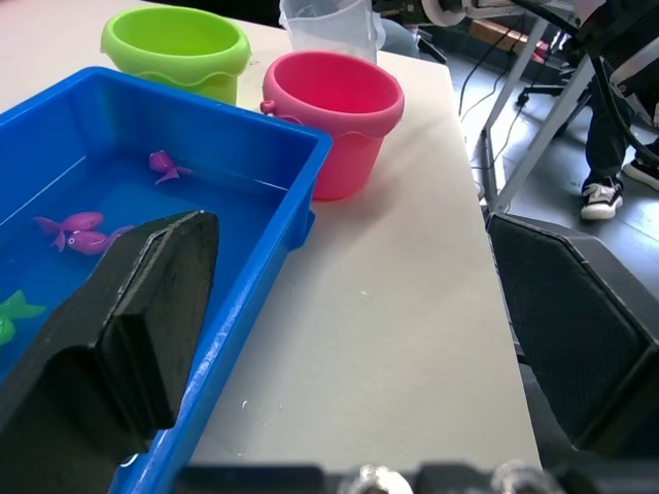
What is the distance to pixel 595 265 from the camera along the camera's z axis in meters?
0.068

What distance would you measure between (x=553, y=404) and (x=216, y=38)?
0.423m

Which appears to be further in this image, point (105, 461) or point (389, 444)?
point (389, 444)

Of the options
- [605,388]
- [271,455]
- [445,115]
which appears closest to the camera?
[605,388]

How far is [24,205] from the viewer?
0.277m

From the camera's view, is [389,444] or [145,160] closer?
[389,444]

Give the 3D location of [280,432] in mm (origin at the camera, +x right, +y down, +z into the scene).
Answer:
(-28, 106, 230)

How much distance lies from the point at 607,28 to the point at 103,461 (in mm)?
374

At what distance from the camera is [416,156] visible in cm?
47.6

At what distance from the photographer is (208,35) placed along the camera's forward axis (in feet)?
1.300

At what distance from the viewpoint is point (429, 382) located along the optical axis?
271 millimetres

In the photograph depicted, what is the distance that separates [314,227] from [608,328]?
30.3 centimetres

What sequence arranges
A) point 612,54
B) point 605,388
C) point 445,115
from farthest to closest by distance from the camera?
point 445,115 > point 612,54 > point 605,388

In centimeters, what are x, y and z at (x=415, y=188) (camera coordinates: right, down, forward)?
(9.2, -6.1, 43.1)

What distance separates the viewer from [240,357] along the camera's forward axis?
0.257 metres

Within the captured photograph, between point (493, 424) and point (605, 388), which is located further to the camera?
point (493, 424)

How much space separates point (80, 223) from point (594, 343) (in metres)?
0.307

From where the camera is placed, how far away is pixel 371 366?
0.890 feet

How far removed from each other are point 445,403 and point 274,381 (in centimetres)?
11.2

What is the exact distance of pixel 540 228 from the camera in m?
0.082

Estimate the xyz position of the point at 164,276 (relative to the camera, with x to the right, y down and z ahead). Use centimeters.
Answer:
(-2.6, 0.5, 6.5)

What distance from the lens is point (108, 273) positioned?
0.063 m

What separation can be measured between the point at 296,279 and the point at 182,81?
7.24 inches
